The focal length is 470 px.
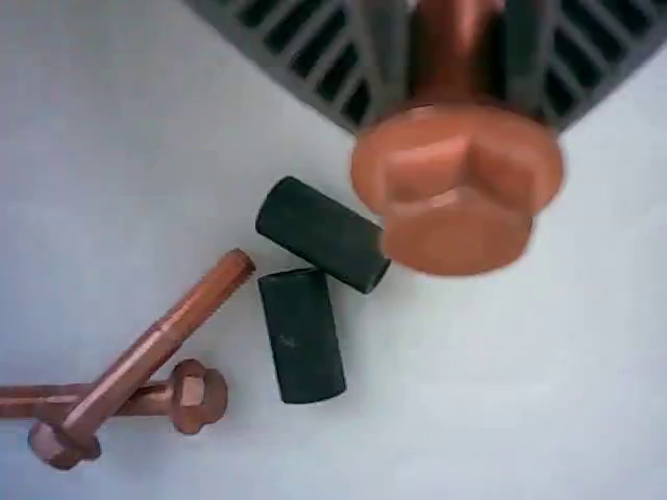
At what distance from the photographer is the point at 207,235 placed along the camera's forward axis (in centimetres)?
25.0

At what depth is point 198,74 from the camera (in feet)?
0.83

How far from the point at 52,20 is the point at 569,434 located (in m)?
0.36

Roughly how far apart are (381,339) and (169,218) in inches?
5.19

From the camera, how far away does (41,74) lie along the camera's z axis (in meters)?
0.24

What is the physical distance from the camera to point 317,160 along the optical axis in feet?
0.85

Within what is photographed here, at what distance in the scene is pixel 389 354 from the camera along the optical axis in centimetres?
26.3

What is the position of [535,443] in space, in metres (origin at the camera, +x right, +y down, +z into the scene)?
(0.122, 0.114, 0.273)

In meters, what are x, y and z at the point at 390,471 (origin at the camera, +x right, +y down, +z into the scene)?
(0.037, 0.124, 0.260)

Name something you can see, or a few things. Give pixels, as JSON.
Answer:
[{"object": "bolt", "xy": [459, 186]}]

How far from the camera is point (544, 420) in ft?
0.90

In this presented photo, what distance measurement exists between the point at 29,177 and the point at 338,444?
211mm

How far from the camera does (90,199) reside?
24.3 cm

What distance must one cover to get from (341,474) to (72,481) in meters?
0.14

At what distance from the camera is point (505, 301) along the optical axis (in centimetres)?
27.5
